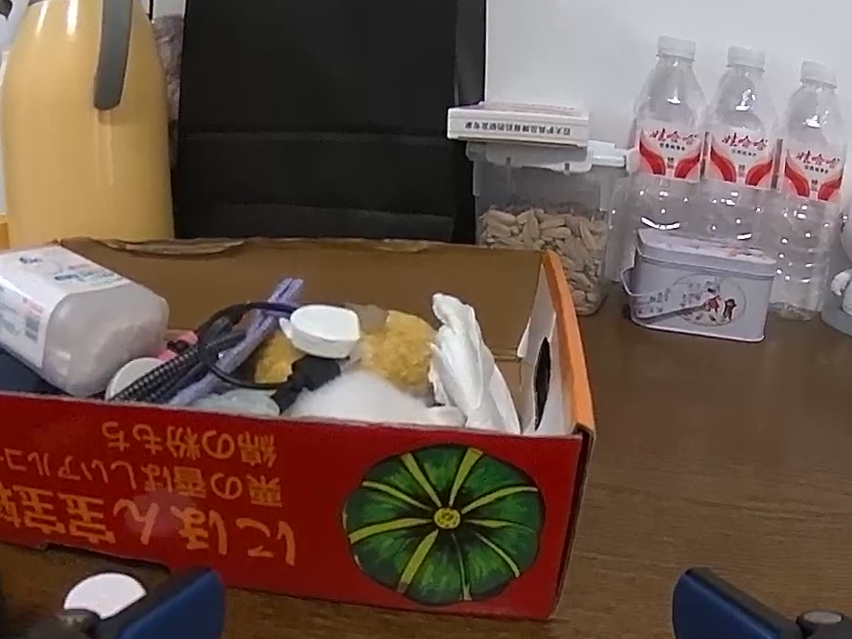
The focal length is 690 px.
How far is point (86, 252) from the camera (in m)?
0.410
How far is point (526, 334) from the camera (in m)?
0.410
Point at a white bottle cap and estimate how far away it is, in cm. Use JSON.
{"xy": [328, 332], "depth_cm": 25.8}
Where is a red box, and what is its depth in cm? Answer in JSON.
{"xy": [261, 500], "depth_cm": 20.4}
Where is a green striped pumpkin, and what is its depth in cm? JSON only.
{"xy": [441, 521], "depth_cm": 20.1}
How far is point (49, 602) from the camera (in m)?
0.207
